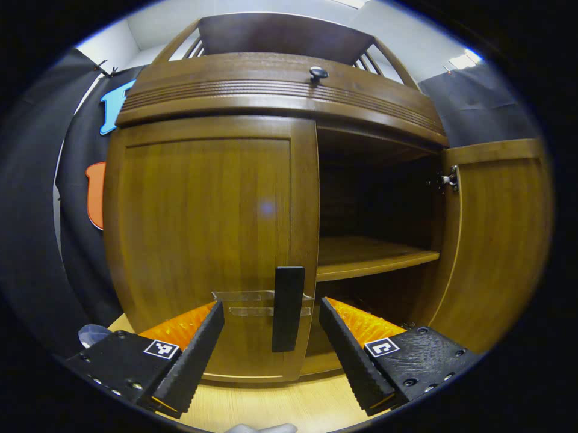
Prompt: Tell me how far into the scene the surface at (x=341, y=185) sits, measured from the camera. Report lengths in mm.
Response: ~550mm

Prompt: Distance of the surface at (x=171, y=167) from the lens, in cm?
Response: ~16.4cm

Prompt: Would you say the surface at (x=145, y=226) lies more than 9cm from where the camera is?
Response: yes

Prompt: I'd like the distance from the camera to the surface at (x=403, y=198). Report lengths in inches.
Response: ~14.5in

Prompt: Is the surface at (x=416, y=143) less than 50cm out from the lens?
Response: yes

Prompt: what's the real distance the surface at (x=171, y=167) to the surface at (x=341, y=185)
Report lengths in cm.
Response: ~47.5cm

